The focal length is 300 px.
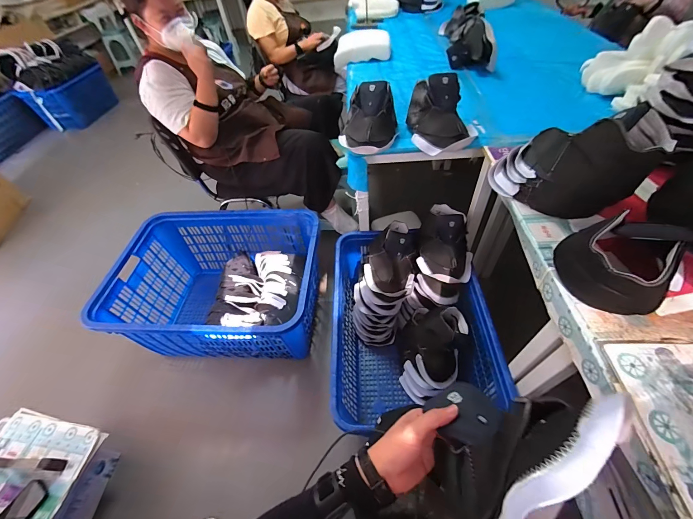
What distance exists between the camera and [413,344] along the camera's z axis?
1.125 metres

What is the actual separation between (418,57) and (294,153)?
0.793m

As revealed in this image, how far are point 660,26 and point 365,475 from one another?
134.1cm

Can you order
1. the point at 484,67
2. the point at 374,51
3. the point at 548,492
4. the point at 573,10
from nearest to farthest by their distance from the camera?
the point at 548,492 < the point at 484,67 < the point at 374,51 < the point at 573,10

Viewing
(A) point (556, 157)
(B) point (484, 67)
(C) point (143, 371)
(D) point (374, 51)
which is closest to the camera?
(A) point (556, 157)

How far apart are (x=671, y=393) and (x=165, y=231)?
5.553 feet

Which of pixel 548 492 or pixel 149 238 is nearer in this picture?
pixel 548 492

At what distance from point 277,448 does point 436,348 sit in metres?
0.727

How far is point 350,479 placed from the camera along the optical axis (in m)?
0.391

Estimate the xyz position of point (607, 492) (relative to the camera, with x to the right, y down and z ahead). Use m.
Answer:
(0.799, 0.715, 0.907)

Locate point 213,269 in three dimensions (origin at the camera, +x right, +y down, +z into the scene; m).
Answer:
(-0.730, 0.055, 1.621)

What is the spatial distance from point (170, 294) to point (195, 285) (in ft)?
0.418

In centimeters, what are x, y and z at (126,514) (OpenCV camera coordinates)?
(-77.6, 89.7, 104.0)

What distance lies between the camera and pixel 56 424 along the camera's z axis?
1003 millimetres

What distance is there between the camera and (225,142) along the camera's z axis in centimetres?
127.9

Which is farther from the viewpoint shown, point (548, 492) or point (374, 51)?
point (374, 51)

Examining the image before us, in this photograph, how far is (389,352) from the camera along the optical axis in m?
1.294

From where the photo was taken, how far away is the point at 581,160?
1.955ft

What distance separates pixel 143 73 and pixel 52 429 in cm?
130.6

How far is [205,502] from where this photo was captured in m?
1.050

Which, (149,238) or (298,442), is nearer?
(298,442)

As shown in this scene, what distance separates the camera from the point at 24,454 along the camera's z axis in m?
0.938

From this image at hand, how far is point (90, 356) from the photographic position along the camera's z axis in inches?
63.05
